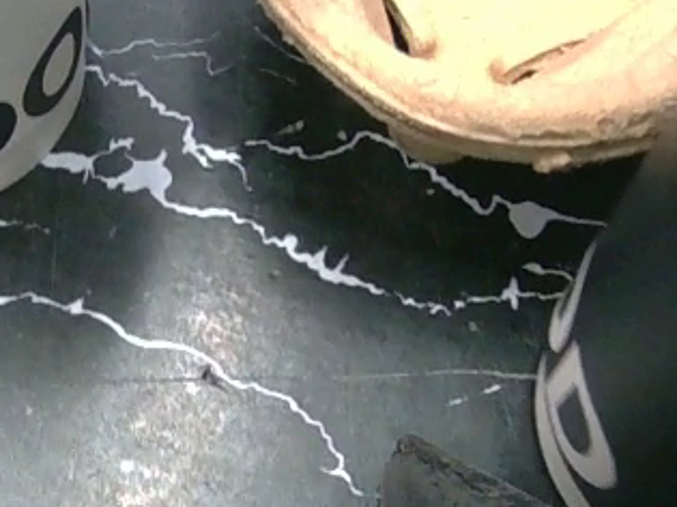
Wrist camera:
<question>What's the z-distance of the surface at (469,398) from the camera (centimeters)?</question>
<answer>16.4</answer>
<question>Need to know if the surface at (265,402) is further from the camera than the surface at (231,48). Write 1 for yes and 0 for no.</question>
<answer>0</answer>
<question>Give me the range from the camera to the surface at (426,284). [centimeters]</question>
<answer>17.2</answer>
<question>So how far away from us is the surface at (276,329) in this picture (centimeters)?</question>
<answer>16.5</answer>
<question>Distance of the surface at (26,346) from the lens (centimeters)?</question>
<answer>15.7</answer>
<question>Estimate the camera's range to the surface at (501,372). [centimeters]</question>
<answer>16.6</answer>
